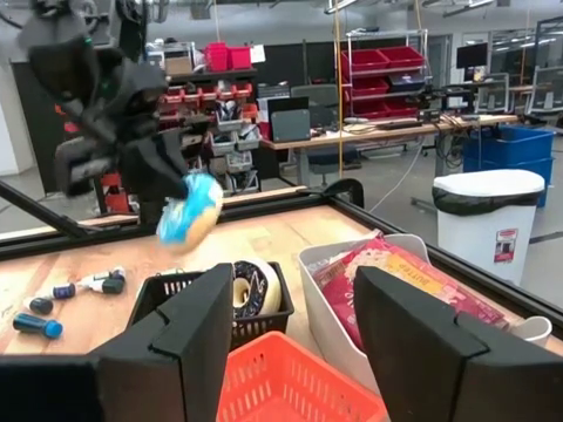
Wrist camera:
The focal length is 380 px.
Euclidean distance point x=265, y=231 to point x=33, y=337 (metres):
0.4
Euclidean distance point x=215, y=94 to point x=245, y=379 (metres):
2.1
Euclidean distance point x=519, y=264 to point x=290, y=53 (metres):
3.6
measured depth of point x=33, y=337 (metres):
0.4
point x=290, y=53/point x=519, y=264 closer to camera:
point x=519, y=264
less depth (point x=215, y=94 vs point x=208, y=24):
point x=215, y=94
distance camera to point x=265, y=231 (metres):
0.7
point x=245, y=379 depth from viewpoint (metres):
0.3
